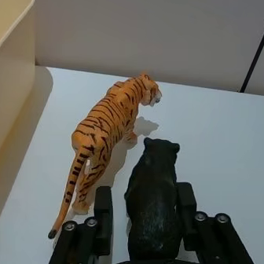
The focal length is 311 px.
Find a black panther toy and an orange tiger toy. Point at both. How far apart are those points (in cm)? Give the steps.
Black panther toy: pixel (152, 190), depth: about 15.5 cm
Orange tiger toy: pixel (102, 126), depth: about 17.6 cm
Difference across the image: about 4.3 cm
Depth difference = 17.6 - 15.5 = 2.1 cm
Distance = sqrt(difference across the image^2 + depth difference^2) = sqrt(4.3^2 + 2.1^2) = 4.8 cm
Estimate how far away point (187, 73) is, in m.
0.308
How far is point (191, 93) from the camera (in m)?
0.301
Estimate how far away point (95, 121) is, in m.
0.176
